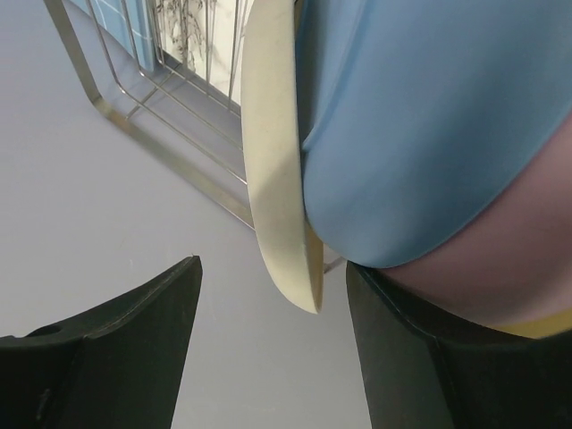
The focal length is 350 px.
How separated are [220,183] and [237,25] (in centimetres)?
15.5

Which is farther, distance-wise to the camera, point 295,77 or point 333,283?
point 333,283

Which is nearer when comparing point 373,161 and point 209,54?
point 373,161

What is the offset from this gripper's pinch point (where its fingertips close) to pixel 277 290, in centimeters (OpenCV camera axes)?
(-0.5, 5.5, 21.1)

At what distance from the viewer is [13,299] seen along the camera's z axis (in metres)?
0.29

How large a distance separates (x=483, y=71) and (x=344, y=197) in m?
0.05

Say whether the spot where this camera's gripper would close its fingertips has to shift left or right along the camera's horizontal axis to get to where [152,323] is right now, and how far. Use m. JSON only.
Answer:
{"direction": "left", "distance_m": 0.031}

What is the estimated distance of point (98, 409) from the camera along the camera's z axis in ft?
0.23

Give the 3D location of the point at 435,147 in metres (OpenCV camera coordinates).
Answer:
(0.036, -0.017, 0.084)

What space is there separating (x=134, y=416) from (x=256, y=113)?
0.301 ft

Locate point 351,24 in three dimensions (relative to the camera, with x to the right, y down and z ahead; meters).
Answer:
(0.016, -0.049, 0.088)

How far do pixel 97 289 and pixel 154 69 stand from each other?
256 millimetres

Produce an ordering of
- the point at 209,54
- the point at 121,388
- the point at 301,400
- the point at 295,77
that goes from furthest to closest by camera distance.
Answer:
1. the point at 209,54
2. the point at 301,400
3. the point at 295,77
4. the point at 121,388

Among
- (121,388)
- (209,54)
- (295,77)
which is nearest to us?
(121,388)

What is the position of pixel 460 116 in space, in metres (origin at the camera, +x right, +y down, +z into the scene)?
(0.038, -0.023, 0.078)

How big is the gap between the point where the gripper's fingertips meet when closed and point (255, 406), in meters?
0.22

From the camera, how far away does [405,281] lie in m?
0.11

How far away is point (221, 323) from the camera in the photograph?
0.33 meters

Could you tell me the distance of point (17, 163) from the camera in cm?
33.6

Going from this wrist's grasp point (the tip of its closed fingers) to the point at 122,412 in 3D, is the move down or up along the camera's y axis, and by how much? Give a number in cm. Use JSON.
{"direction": "down", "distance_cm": 2.5}

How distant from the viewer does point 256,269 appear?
36.3 centimetres

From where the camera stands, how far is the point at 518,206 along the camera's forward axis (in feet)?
0.26

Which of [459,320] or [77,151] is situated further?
[77,151]

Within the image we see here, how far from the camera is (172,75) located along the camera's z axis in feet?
1.31

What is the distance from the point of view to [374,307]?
0.10 m

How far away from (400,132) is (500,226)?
3.3 cm

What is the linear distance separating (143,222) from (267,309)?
0.497 feet
